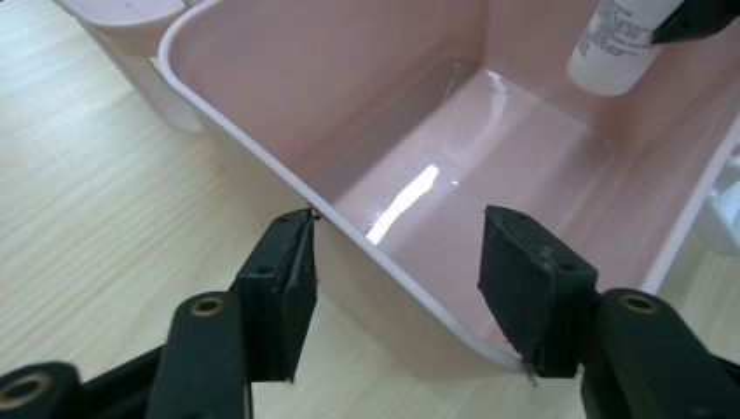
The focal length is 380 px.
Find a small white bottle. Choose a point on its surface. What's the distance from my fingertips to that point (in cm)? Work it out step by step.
Where the fingertips would meet: pixel (402, 234), depth ≈ 11.4 cm
Small white bottle: pixel (615, 53), depth ≈ 16.5 cm
Forward = object depth − fingertip depth = 16.5 − 11.4 = 5.1 cm
Right of the fingertips ≈ 9.8 cm
Down from the fingertips ≈ -7.6 cm
Distance = √(forward² + right² + down²) = √(5.1² + 9.8² + (-7.6)²) = 13.4 cm
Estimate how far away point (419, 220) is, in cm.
23.5
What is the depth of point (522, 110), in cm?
27.8
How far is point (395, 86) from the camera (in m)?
0.27
